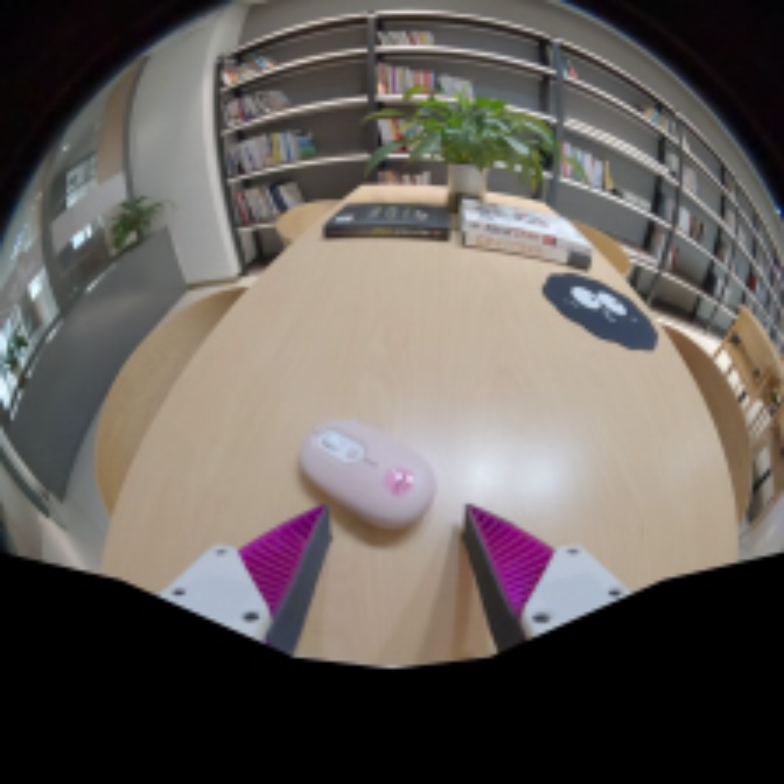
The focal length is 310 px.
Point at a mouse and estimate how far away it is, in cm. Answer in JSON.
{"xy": [383, 481], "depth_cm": 18.5}
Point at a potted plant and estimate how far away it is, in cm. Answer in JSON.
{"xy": [523, 148], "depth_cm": 41.9}
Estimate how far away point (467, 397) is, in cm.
27.3
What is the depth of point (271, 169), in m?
1.496
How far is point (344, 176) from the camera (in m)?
1.787
